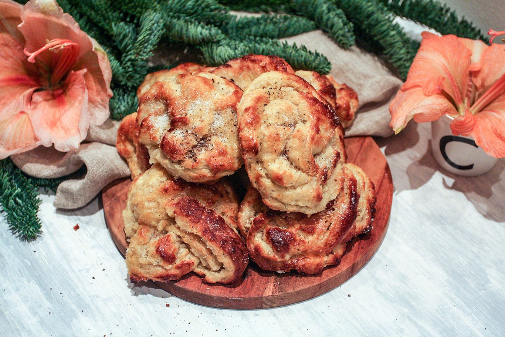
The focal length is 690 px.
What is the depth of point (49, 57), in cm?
61.6
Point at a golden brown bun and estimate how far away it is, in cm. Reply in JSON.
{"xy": [291, 143], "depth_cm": 52.2}
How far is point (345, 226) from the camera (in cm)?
54.9
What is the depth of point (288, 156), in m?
0.523
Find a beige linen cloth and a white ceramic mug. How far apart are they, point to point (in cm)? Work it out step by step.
Beige linen cloth: at (114, 167), depth ≈ 60.7 cm
White ceramic mug: at (458, 151), depth ≈ 64.8 cm
Offset in the image plane ≈ 31.7 cm
Depth offset = 64.8 - 60.7 = 4.1 cm
Distance = sqrt(offset in the image plane^2 + depth offset^2) = sqrt(31.7^2 + 4.1^2) = 32.0 cm
